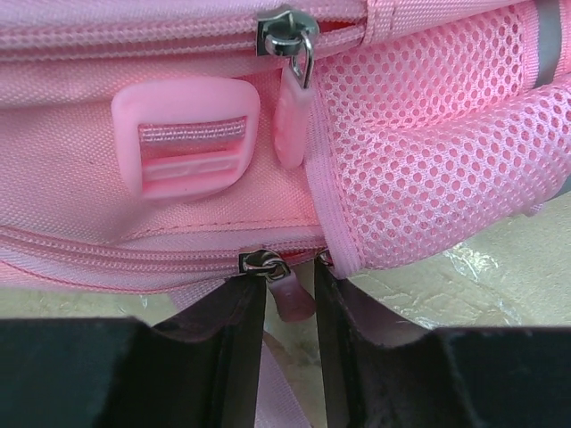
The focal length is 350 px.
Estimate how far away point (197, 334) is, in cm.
6.6
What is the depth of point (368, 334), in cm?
6.5
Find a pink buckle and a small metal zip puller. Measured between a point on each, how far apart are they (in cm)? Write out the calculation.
Pink buckle: pixel (187, 131), depth ~ 8.6 cm
Small metal zip puller: pixel (288, 31), depth ~ 7.8 cm
Offset across the image ~ 3.2 cm
Depth offset = 8.6 - 7.8 = 0.8 cm
Distance = sqrt(offset across the image**2 + depth offset**2) = sqrt(3.2**2 + 0.8**2) = 3.3 cm
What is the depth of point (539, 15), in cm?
10.8
